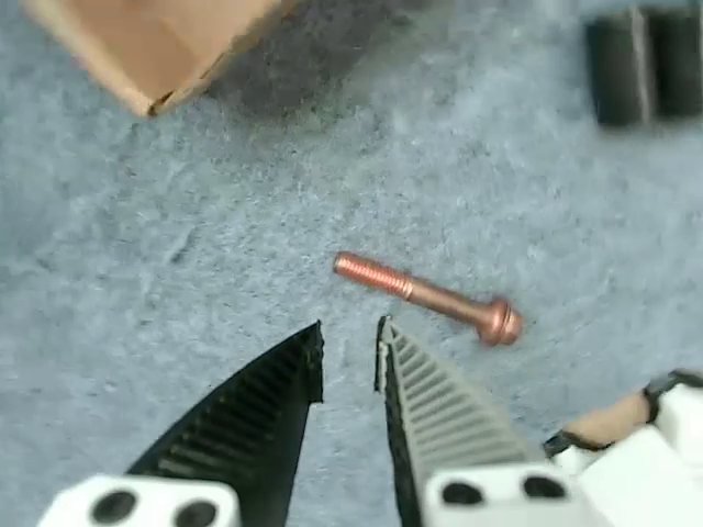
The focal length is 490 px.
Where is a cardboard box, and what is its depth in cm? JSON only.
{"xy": [155, 52], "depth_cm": 12.9}
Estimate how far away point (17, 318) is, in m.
0.20
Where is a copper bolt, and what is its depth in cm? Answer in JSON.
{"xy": [497, 323], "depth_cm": 19.3}
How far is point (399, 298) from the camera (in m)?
0.20
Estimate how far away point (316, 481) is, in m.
0.24
